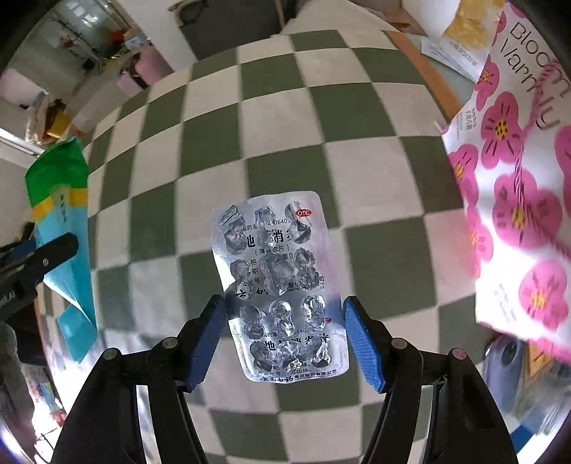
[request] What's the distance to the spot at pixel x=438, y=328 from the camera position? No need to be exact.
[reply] around 18cm
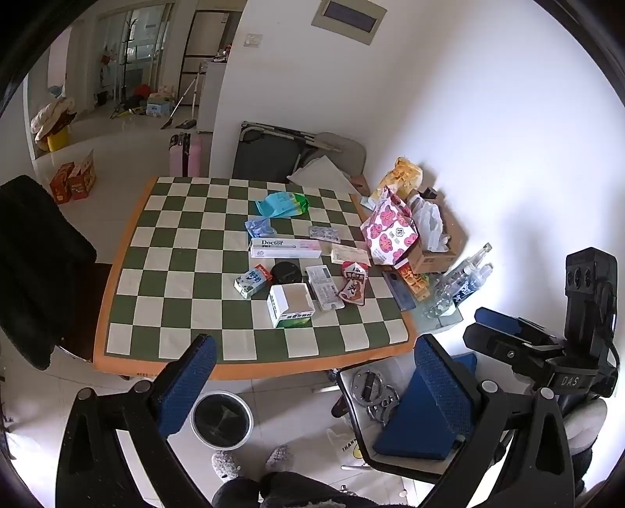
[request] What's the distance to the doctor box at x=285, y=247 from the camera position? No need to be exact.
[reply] around 67cm
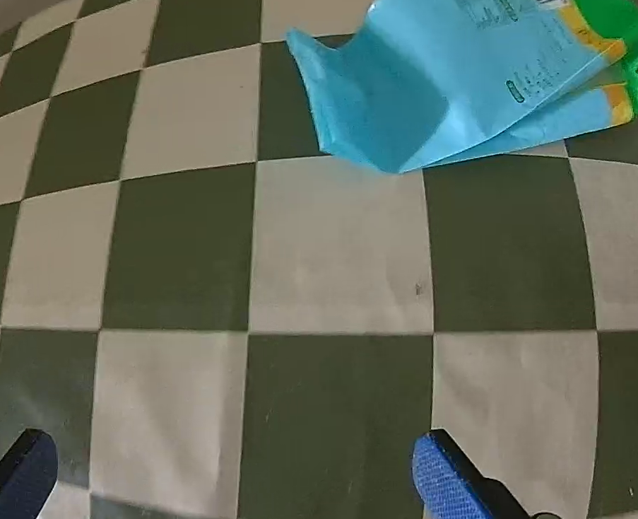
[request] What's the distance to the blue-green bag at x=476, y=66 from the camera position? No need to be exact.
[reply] around 17cm
